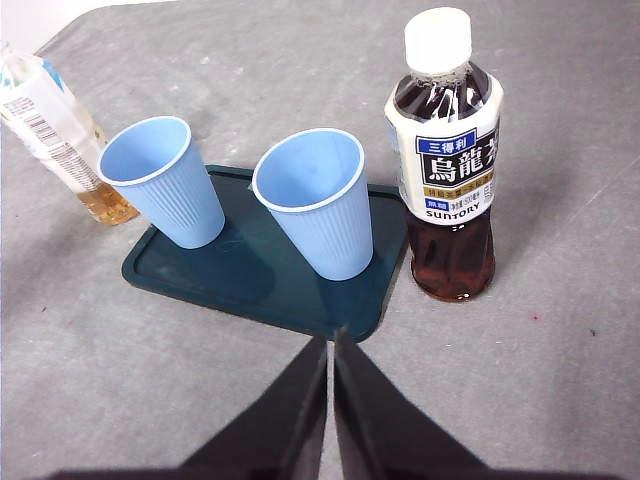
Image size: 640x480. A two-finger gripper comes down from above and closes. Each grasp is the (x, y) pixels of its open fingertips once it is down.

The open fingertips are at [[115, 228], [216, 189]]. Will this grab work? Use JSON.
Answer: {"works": false, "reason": "slips"}

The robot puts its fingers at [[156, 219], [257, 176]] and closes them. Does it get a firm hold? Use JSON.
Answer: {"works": false, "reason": "slips"}

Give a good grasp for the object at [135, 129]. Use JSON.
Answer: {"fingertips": [[123, 208], [198, 142]]}

